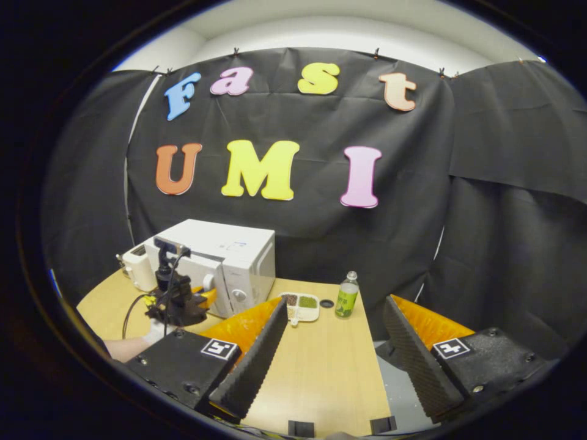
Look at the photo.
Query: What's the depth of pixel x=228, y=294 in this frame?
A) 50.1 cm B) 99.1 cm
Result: A
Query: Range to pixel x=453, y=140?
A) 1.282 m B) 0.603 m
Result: B
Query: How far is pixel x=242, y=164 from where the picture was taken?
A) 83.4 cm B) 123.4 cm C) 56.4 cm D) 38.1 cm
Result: A
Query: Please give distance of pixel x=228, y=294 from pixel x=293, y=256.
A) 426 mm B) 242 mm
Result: A
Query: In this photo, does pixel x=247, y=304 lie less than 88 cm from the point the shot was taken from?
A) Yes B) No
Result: A
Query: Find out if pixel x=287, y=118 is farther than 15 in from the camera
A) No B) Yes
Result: B
